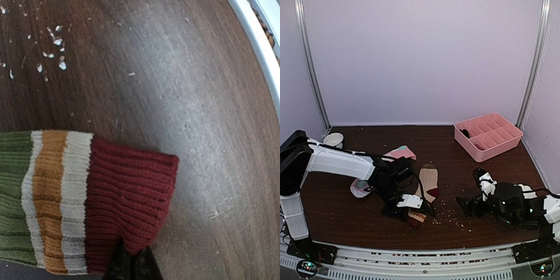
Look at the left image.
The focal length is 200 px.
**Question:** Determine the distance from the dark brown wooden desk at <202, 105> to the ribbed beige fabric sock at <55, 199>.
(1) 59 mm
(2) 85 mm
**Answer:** 2

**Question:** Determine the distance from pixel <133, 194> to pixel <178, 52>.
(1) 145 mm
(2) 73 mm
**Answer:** 2

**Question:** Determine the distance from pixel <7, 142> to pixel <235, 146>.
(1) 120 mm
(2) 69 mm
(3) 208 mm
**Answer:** 1

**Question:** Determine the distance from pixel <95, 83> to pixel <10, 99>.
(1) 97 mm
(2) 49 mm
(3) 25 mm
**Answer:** 2

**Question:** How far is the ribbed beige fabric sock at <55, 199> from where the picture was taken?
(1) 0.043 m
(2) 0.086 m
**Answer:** 2

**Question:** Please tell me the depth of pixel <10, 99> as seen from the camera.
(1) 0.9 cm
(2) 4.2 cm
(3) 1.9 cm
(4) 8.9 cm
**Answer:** 4

